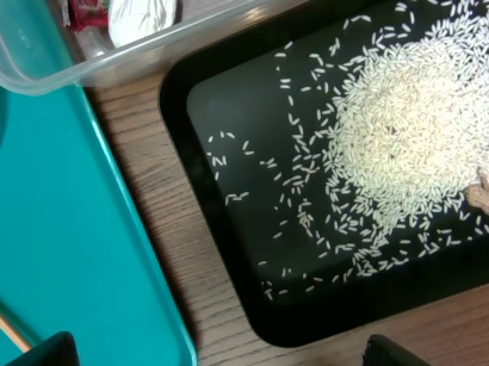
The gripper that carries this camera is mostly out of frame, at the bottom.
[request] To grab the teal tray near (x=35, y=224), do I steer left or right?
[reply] Confirmed: left.
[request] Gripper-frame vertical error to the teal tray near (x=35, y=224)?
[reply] The gripper's vertical error to the teal tray near (x=35, y=224), expressed in its own frame, is 5.1 cm down.
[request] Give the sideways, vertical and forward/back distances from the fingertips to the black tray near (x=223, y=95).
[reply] Shift 0.2 cm right, 3.6 cm up and 18.6 cm forward.
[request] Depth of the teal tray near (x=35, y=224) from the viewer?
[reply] Approximately 27.6 cm.
